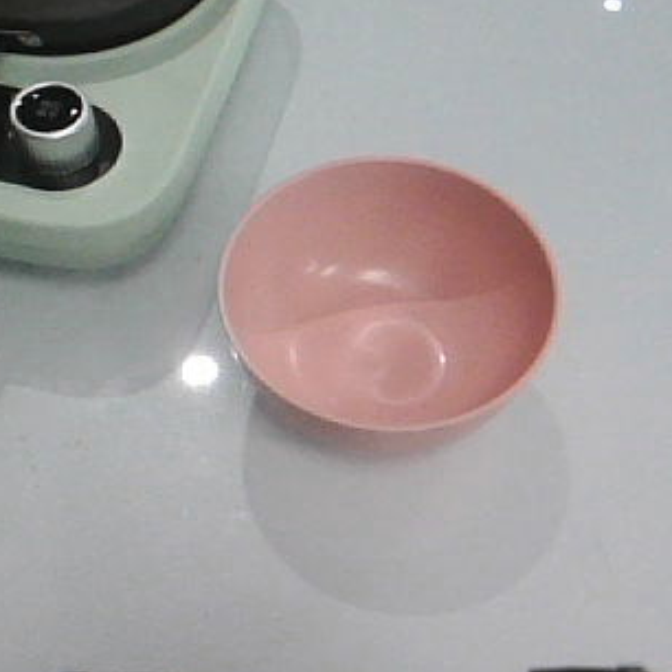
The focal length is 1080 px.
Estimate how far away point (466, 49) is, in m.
0.569
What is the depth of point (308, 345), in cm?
47.3
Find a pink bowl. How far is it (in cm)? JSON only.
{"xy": [389, 288], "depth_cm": 47.7}
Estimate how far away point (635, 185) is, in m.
0.527
